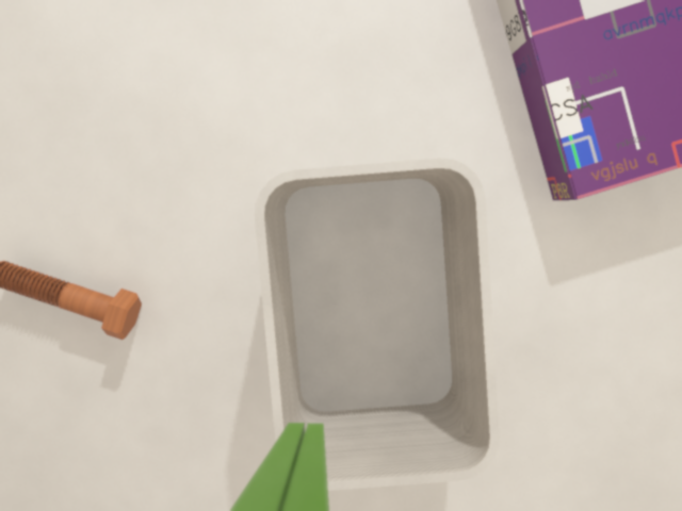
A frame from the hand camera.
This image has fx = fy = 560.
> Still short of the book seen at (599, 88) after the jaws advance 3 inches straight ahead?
Yes.
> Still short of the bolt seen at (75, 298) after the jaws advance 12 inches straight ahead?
No.
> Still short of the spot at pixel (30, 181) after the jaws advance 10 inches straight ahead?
No.
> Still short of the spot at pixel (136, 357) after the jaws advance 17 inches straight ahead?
No.
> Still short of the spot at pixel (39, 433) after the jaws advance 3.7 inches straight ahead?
Yes.
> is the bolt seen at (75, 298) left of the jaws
Yes.
